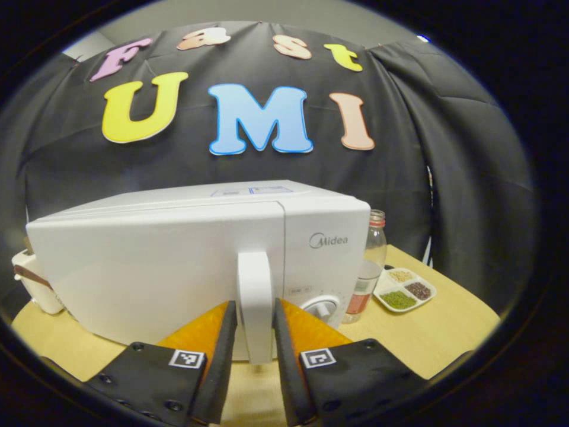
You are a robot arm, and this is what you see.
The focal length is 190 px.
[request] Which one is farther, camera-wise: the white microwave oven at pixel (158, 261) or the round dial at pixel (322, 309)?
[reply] round dial
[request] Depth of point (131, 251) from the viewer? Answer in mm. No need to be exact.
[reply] 113
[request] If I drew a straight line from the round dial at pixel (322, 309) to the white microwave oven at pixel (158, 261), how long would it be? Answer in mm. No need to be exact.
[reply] 157
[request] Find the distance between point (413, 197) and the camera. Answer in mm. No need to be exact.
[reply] 809
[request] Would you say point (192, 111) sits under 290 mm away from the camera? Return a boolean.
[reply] False
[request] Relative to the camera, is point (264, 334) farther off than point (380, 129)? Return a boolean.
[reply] False
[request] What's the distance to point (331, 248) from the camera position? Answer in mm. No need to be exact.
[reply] 151
